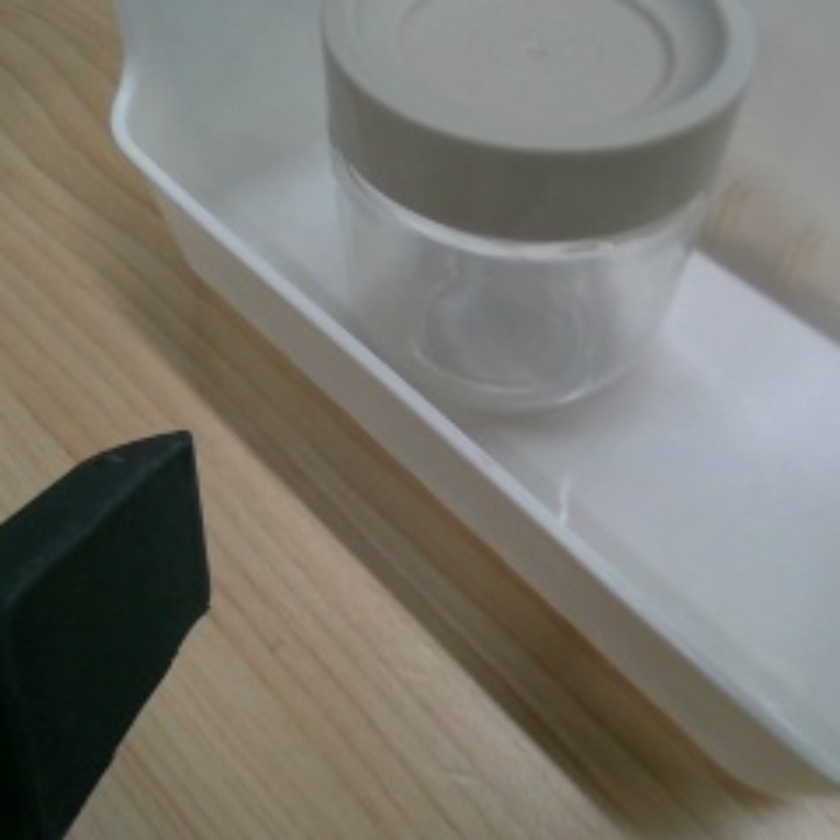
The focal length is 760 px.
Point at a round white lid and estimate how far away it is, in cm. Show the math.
Pixel: (530, 113)
Endpoints: (330, 120), (729, 120)
Apparent size = 729 − 330 = 399 px
Real size ≈ 6.8 cm
Depth = focal length × real size / apparent size = 760 × 6.8 / 399 = 13.0 cm
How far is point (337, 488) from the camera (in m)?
0.186
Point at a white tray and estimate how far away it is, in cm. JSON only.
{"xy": [691, 502], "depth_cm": 18.5}
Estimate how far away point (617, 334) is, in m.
0.180
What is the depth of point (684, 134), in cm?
12.1
